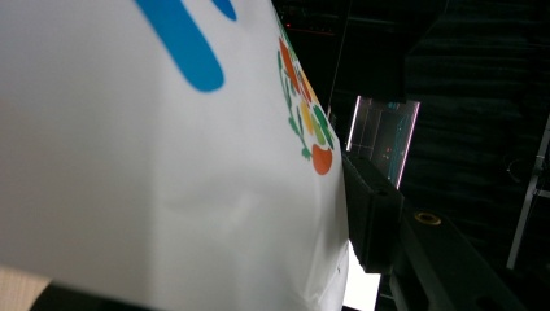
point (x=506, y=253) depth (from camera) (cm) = 165
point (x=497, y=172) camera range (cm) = 161
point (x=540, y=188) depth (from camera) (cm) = 159
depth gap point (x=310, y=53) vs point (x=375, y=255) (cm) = 144
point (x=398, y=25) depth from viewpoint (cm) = 152
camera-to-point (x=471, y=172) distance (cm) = 164
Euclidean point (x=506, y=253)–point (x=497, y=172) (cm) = 49
